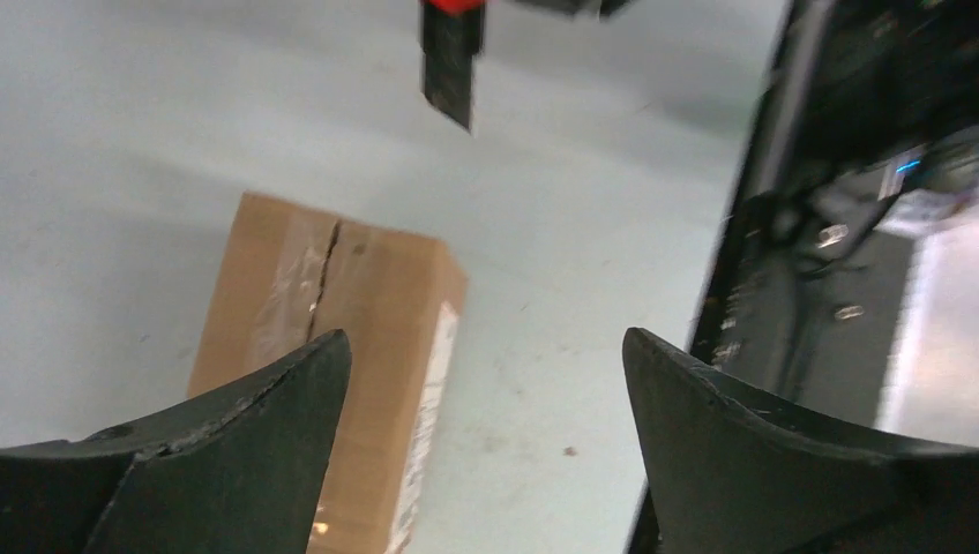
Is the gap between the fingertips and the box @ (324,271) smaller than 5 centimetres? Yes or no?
No.
